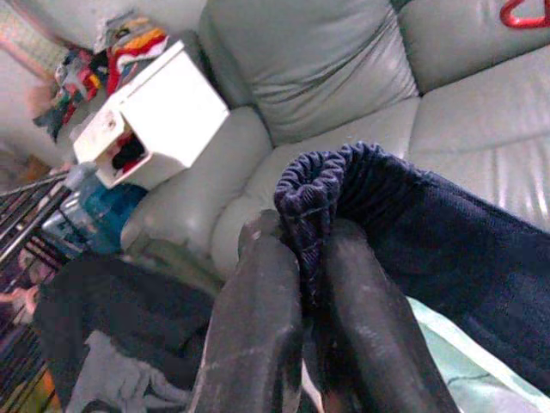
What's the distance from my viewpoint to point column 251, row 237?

76 millimetres

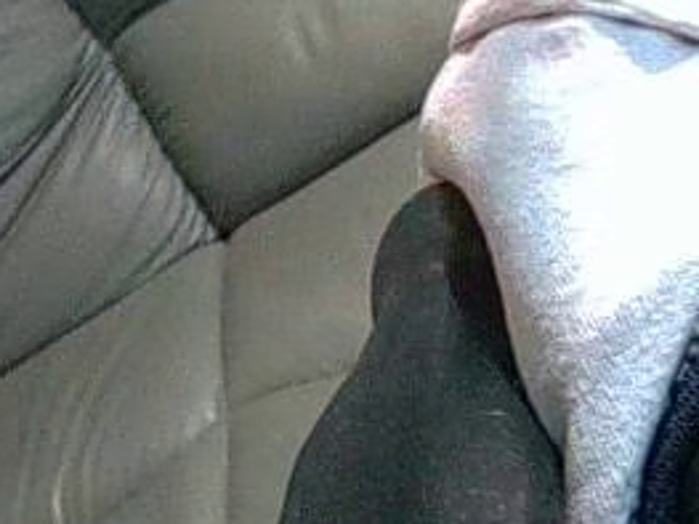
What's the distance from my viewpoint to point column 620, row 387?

62 millimetres

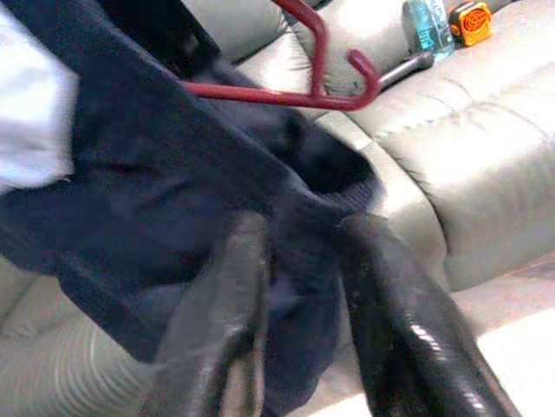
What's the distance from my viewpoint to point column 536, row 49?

745 millimetres

